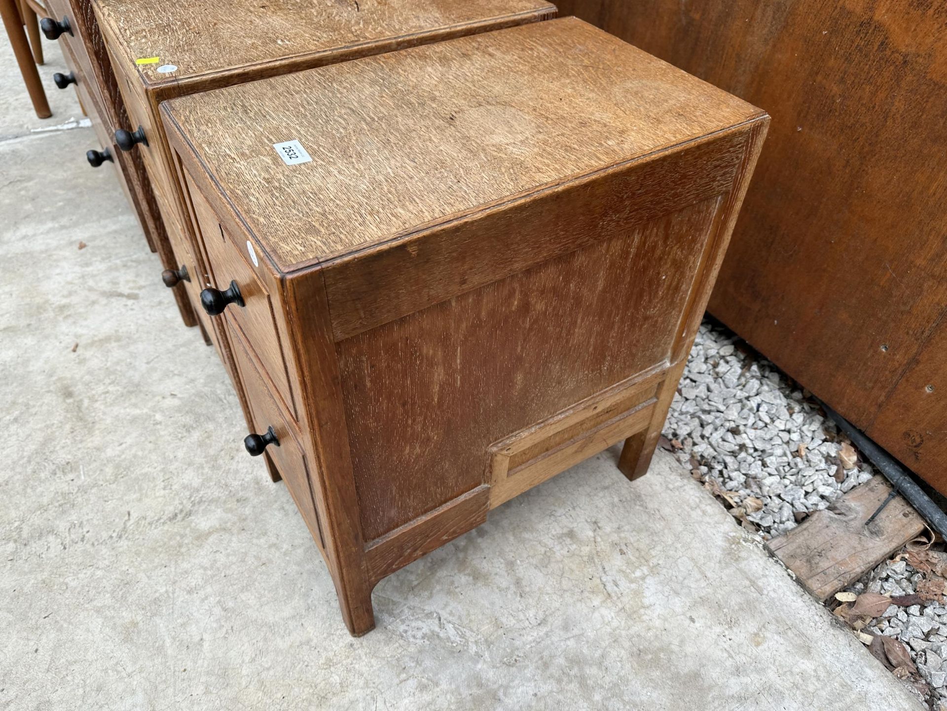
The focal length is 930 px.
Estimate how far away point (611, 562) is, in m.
1.450
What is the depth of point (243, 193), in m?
0.929
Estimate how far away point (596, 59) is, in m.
1.181
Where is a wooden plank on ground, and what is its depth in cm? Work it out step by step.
Position in the image: (846, 538)
Opposite edges: (787, 567), (910, 504)
Span in pixels = √((910 - 787)² + (567 - 504)²) = 138 px
True span ≈ 22.0 cm
Depth = focal length × true span / span in pixels = 930 × 22.0 / 138 = 148.3 cm
